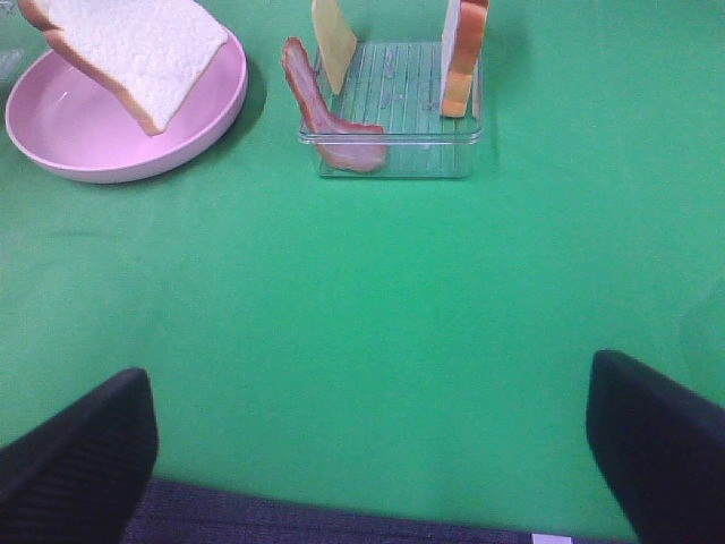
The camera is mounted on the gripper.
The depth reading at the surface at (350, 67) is 0.519 m.
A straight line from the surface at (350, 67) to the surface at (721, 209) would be 0.318 m long.
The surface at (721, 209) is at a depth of 0.390 m.
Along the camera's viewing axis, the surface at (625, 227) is 0.391 m out.
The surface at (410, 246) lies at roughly 0.399 m from the camera.
